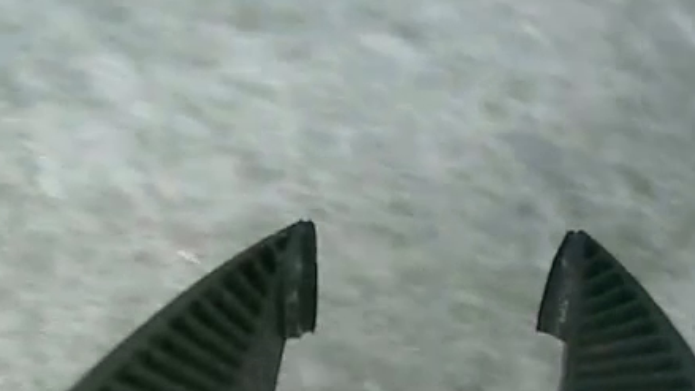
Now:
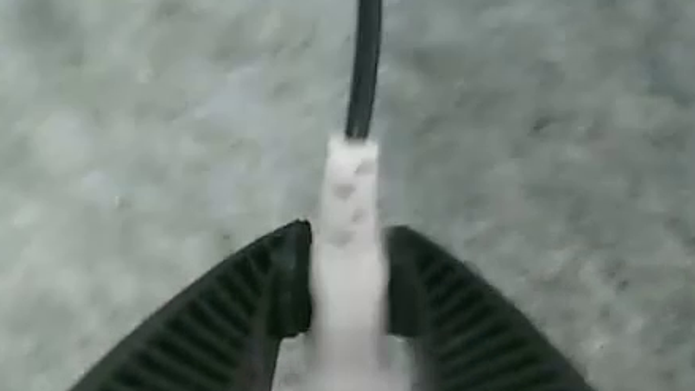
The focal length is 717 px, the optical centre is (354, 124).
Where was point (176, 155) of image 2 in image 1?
[206, 93]
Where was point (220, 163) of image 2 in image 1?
[242, 101]
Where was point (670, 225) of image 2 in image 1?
[617, 168]
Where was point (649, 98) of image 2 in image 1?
[612, 68]
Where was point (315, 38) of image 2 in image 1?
[323, 5]
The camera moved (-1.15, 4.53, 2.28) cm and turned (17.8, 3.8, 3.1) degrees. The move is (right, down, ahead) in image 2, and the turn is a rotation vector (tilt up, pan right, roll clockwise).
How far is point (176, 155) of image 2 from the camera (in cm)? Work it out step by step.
Match in image 1: (206, 93)
Lens distortion: small
With the camera's turn undone = (206, 93) rotated by (-17.8, -3.8, -3.1) degrees = (153, 332)
Shift in y = 332 - 155 = 177 px
Pixels from centre = 332 - 124 = 208 px
Depth = (focal length * move down - pixels from centre * move ahead) / shift = (717 * 4.53 - 208 * 2.28) / 177 = (3248.01 - 474.24) / 177 = 2773.77 / 177 = 15.7 cm
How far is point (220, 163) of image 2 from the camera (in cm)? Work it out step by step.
Match in image 1: (242, 101)
Lens distortion: small
With the camera's turn undone = (242, 101) rotated by (-17.8, -3.8, -3.1) degrees = (192, 338)
Shift in y = 338 - 163 = 175 px
Pixels from centre = 338 - 124 = 214 px
Depth = (focal length * move down - pixels from centre * move ahead) / shift = (717 * 4.53 - 214 * 2.28) / 175 = (3248.01 - 487.92) / 175 = 2760.09 / 175 = 15.8 cm
